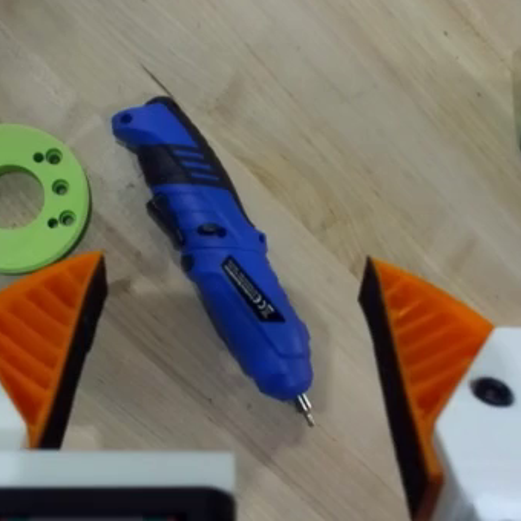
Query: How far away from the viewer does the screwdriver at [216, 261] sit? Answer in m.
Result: 0.323 m
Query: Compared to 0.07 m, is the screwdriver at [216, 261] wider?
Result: no
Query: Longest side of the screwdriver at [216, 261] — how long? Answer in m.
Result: 0.218 m
